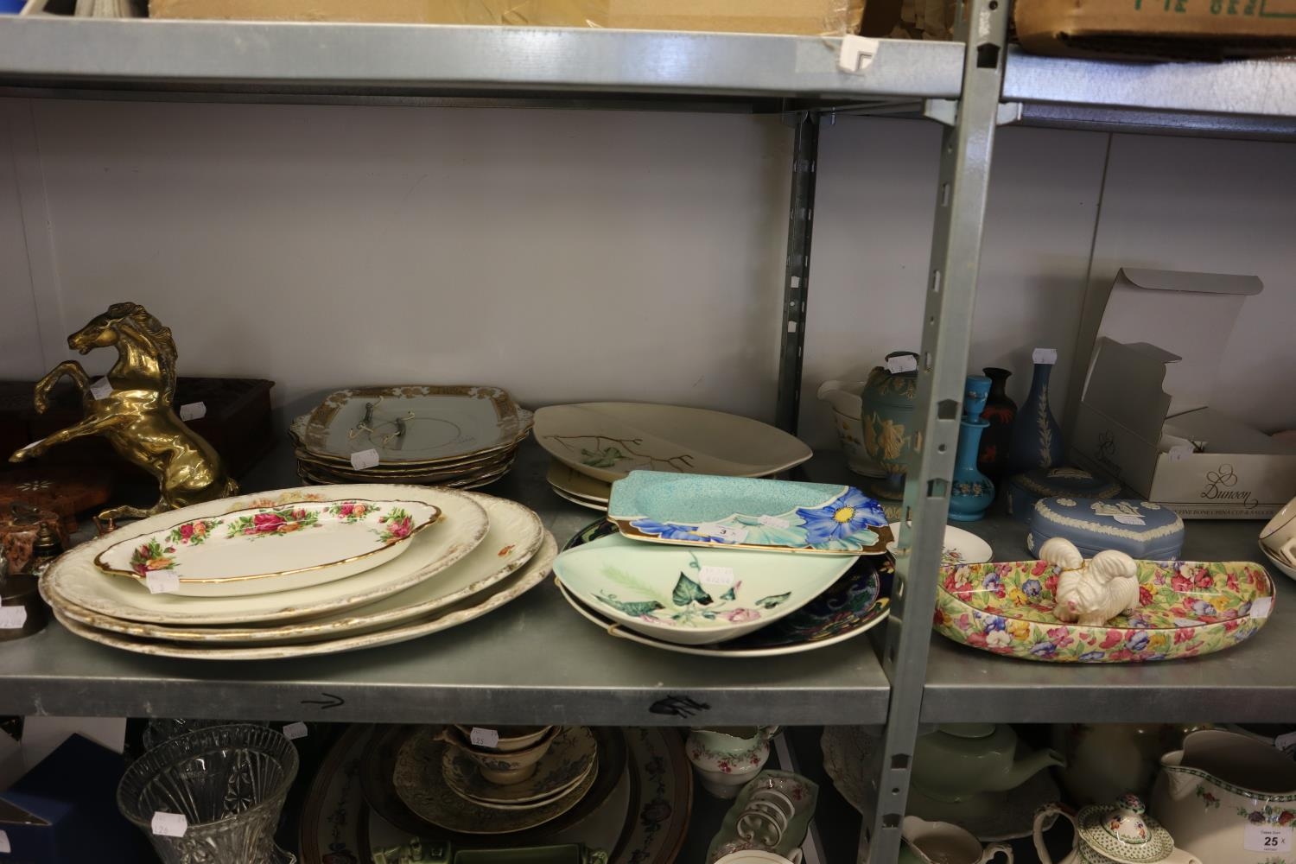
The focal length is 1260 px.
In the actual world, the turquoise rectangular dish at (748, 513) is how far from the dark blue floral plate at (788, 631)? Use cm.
16.2 centimetres

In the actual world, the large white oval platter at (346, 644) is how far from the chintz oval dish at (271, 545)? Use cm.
19.2 centimetres

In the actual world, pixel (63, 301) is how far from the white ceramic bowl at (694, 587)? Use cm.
88.2 centimetres

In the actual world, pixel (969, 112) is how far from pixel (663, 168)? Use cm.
59.6 centimetres

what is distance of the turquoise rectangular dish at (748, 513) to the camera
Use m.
1.166 metres

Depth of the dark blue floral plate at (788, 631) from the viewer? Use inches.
40.6 inches

